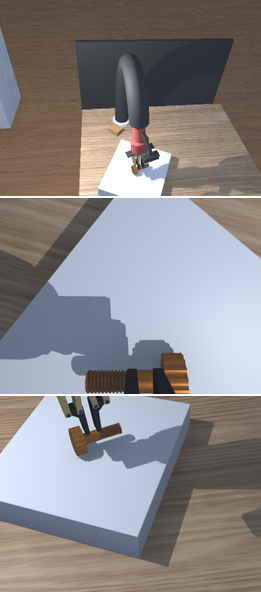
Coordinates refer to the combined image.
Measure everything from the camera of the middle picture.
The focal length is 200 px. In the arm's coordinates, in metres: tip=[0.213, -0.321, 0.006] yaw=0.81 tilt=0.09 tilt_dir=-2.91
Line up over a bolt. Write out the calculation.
Bolt: pixel (145, 377)
Spot straight below the gripper: (144, 358)
Offset right in the image ~ 0.000 m
Offset up in the image ~ -0.004 m
Image right, in the arm's axes = (cos(yaw), sin(yaw)) = (cos(0.81), sin(0.81)) = (0.689, 0.724)
Image up, in the arm's axes = (-sin(yaw), cos(yaw)) = (-0.724, 0.689)
Move = offset right * image right + offset up * image up = 0.000 * (0.689, 0.724) + (-0.004) * (-0.724, 0.689) = (0.003, -0.003) m
New position = tip + move = (0.213, -0.321) + (0.003, -0.003) = (0.216, -0.324) m
Length of the move = sqrt(0.003**2 + (-0.003)**2) = 0.004 m
Lined up before moving (within 0.02 m)? 0.004 < 0.02, so yes
